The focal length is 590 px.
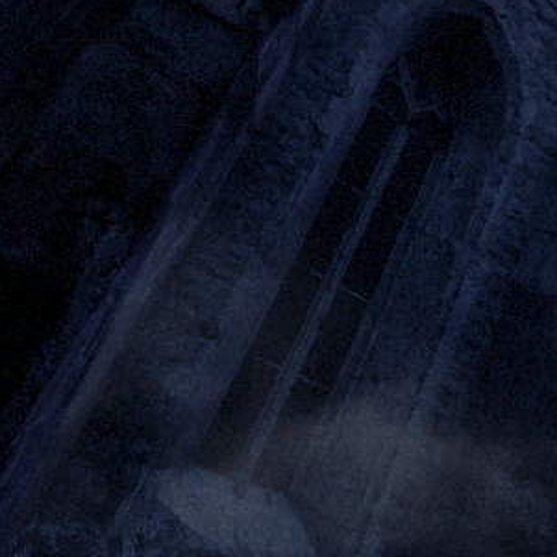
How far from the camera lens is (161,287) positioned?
3.32m

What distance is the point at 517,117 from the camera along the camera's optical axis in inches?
162

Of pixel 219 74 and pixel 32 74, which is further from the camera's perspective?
pixel 32 74

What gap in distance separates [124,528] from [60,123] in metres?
2.26

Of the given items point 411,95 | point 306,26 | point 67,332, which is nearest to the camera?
point 67,332

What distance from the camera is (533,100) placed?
4.13 metres

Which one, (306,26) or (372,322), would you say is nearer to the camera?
(306,26)

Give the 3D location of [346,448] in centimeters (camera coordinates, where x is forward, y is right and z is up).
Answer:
(414, 48, -107)

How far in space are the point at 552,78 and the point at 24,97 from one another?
12.8ft

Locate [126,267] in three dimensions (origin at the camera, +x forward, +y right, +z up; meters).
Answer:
(2.25, -0.52, 0.06)

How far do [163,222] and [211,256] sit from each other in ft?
3.50

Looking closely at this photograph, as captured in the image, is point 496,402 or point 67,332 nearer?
point 67,332

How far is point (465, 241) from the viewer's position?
4106 mm

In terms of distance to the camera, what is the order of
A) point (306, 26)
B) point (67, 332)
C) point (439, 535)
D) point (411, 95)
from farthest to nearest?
point (411, 95)
point (439, 535)
point (306, 26)
point (67, 332)

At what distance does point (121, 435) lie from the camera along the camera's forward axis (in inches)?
136

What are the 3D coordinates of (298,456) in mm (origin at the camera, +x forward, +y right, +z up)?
(4297, 178, -1131)

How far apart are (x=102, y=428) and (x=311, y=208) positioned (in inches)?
67.2

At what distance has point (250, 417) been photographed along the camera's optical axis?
4.14m

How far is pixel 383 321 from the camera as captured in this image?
14.0 feet

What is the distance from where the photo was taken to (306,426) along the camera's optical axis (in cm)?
432

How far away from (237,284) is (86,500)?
1.25 m

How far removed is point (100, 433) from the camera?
11.2 feet

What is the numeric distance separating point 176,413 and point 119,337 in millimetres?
767
